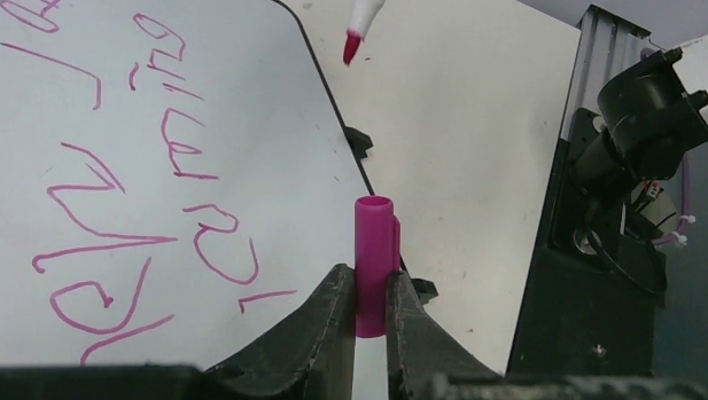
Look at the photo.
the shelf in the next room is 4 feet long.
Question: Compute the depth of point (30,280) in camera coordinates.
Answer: Roughly 21.5 cm.

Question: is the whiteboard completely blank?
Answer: no, there's handwriting on it.

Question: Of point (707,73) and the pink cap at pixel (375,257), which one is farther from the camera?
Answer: Point (707,73), by depth.

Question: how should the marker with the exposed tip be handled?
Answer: hold it by its white body and keep the tip from touching anything you don't want marked.

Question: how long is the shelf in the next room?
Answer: the shelf in the next room is 4 feet long.

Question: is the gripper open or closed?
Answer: closed on a pink cap

